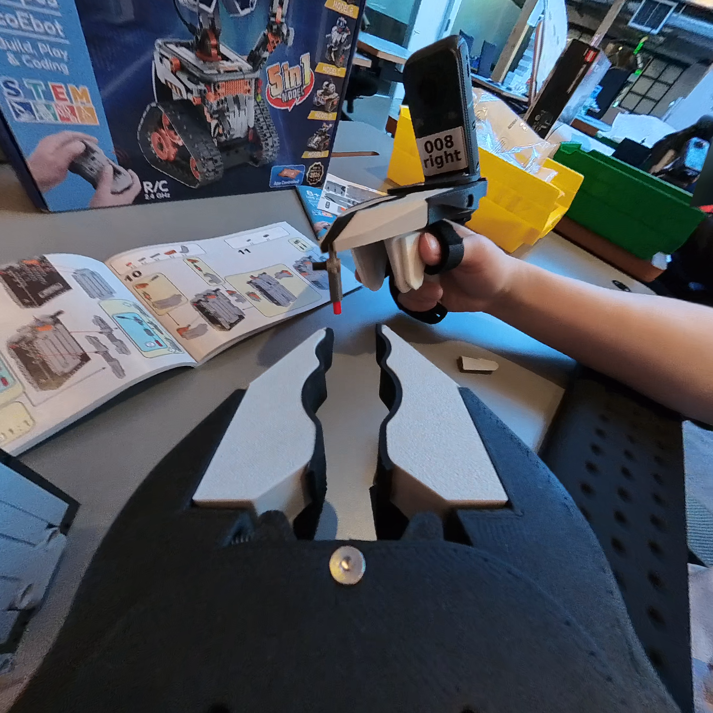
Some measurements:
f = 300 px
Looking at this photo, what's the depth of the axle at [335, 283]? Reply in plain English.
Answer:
I'd say 166 millimetres.
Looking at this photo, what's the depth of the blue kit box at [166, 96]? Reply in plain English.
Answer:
I'd say 250 millimetres.
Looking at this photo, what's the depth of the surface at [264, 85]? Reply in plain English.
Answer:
I'd say 295 millimetres.
